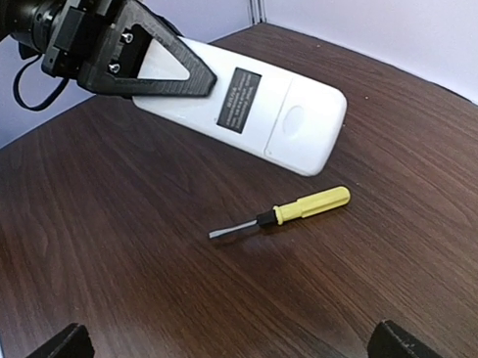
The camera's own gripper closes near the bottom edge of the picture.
<question>Can you confirm the jaws are lined up with the dark label at pixel (244,84) to within 4 cm? Answer yes or no.</question>
<answer>No.</answer>
<question>How far apart sideways are the gripper tips and the yellow-handled screwdriver at pixel (322,201), and in what direction? Use cm.</question>
<answer>It's 9.3 cm to the right.</answer>
<question>how far ahead along the gripper direction is the yellow-handled screwdriver at pixel (322,201)
Use cm.</question>
<answer>Around 21.8 cm to go.</answer>
<question>Tell me the distance between the camera and the dark label at pixel (244,84). Use cm.</question>
<answer>It's 18.9 cm away.</answer>
